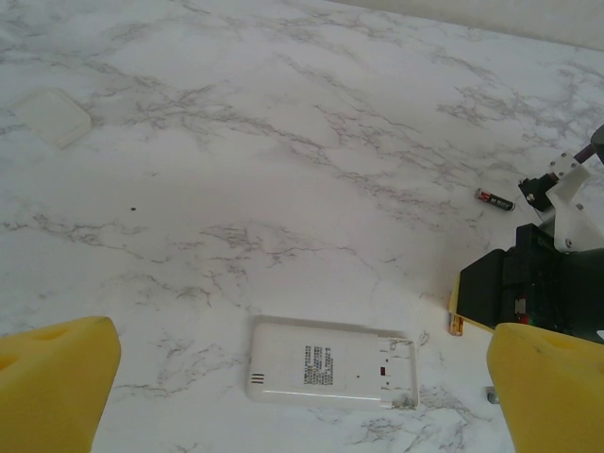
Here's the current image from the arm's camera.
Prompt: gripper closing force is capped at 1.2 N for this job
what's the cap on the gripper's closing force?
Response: 1.2 N

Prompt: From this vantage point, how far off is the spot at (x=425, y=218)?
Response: Around 0.361 m

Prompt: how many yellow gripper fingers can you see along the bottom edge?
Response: there are two yellow fingers, one in each bottom corner.

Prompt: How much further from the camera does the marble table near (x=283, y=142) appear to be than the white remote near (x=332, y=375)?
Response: Around 0.101 m

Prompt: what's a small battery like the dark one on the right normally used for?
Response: it's used to power small electronic devices.

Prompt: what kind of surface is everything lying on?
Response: a white marble-look surface with grey veins

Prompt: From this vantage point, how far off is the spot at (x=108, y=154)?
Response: Around 0.310 m

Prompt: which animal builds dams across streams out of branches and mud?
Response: beavers build dams out of branches and mud.

